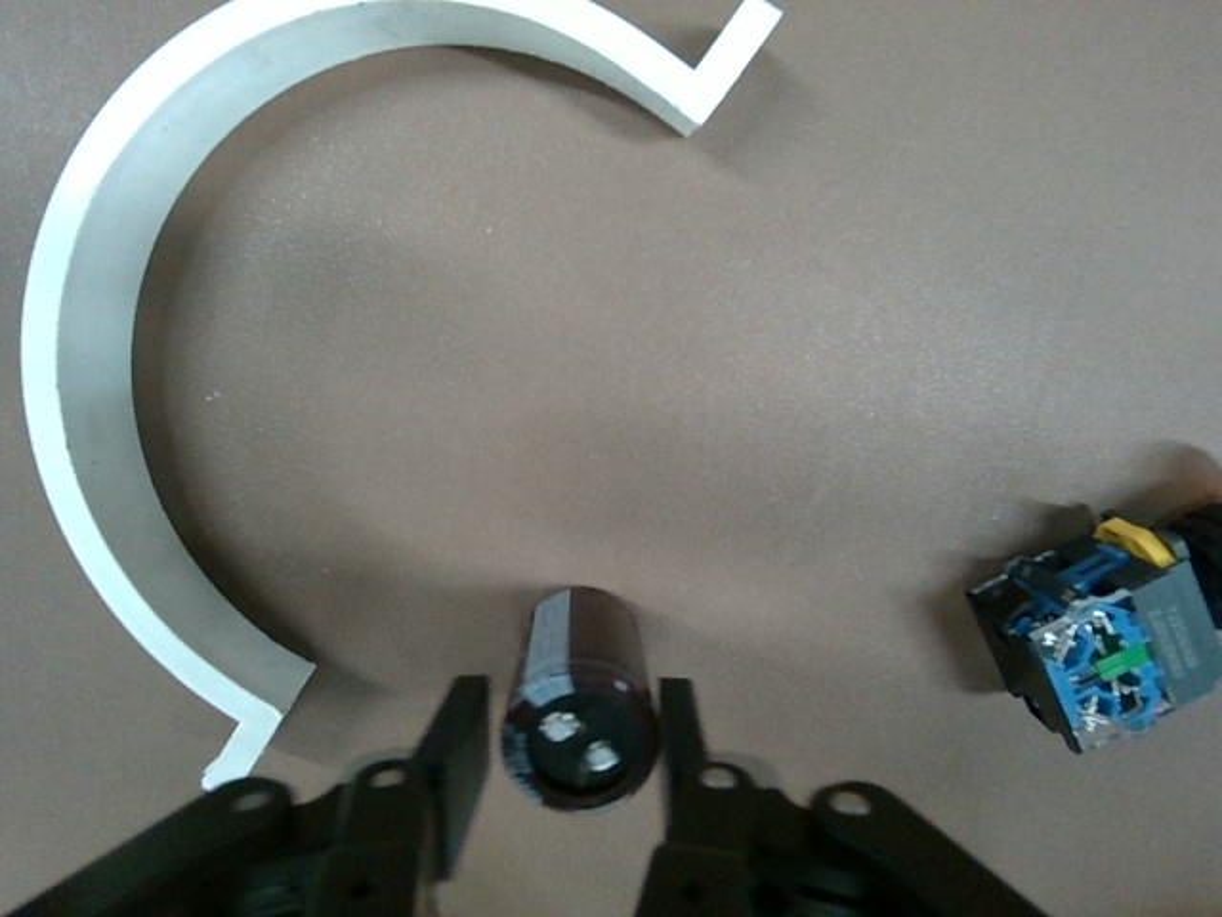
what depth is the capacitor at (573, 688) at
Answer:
The distance between the lens and the capacitor at (573, 688) is 5.2in.
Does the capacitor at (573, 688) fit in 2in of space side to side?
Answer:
Yes
